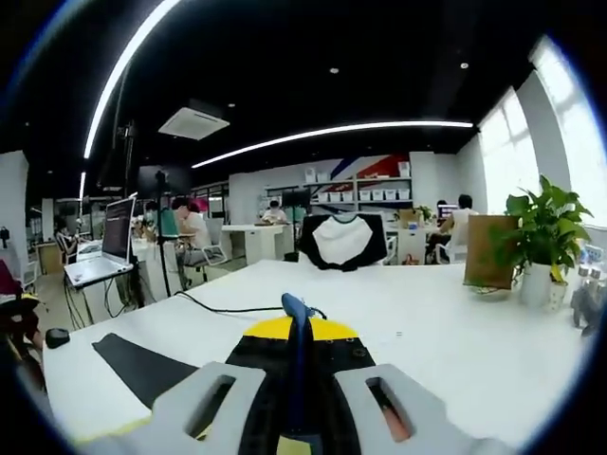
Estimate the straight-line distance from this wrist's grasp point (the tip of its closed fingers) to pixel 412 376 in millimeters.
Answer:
275

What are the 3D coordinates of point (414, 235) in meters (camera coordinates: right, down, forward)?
(1.541, 0.115, 2.407)

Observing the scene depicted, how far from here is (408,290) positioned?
582mm

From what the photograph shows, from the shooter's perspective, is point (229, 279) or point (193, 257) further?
point (193, 257)

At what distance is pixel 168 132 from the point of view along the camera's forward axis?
8.342 ft

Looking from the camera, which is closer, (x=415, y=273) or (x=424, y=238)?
(x=415, y=273)

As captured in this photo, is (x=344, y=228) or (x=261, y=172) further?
(x=261, y=172)

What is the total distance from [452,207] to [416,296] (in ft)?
9.10

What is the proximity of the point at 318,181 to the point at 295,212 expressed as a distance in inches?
65.02

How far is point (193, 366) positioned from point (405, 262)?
2.74 metres

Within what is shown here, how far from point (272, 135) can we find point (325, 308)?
13.222 ft

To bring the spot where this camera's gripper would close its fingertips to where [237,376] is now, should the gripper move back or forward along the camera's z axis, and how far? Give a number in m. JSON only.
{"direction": "back", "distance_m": 0.077}

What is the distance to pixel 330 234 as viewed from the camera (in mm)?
1085

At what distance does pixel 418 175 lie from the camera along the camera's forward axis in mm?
4183

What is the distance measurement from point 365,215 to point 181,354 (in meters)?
1.01

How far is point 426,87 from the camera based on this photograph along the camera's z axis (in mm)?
1897

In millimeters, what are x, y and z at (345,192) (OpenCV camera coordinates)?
(1115, -860, 4902)

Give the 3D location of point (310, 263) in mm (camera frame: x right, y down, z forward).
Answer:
(49, 191, 1050)

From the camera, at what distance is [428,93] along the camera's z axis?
202.3cm

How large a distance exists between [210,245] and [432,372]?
8.022 ft

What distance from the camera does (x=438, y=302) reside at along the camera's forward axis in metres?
0.46

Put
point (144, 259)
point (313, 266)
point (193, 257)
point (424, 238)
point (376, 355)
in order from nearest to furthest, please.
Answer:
point (376, 355) → point (313, 266) → point (144, 259) → point (193, 257) → point (424, 238)

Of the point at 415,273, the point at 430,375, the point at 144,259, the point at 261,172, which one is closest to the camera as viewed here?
the point at 430,375

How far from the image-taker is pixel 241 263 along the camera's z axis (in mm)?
3939

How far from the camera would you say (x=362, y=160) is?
4788 mm

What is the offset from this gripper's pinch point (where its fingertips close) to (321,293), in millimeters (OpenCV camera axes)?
(58, 166, 513)

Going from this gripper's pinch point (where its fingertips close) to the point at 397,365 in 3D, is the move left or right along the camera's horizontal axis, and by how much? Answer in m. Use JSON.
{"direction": "right", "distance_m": 0.161}
